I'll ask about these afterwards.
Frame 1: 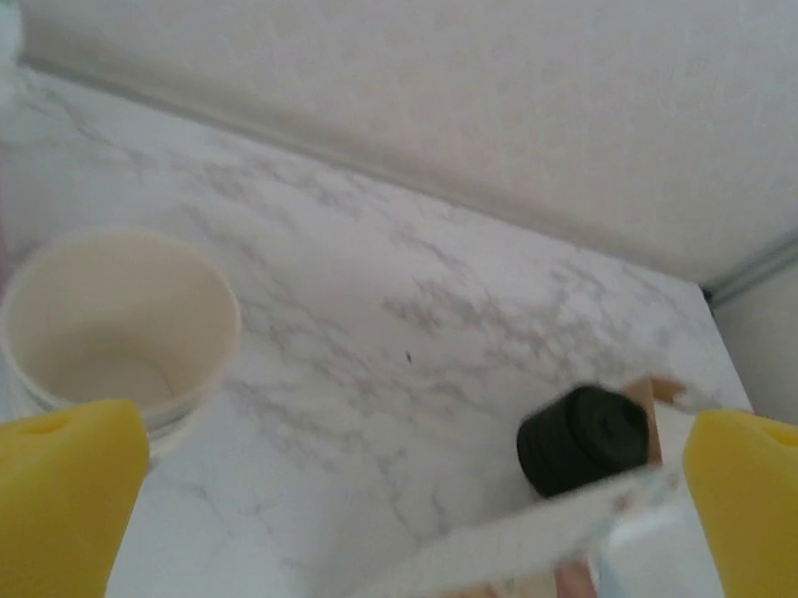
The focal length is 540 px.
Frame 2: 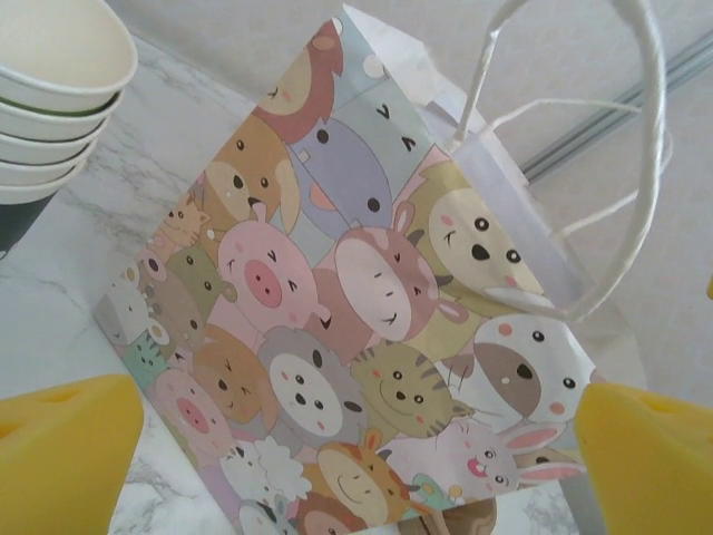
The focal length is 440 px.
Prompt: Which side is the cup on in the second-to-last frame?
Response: left

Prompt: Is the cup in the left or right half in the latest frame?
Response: left

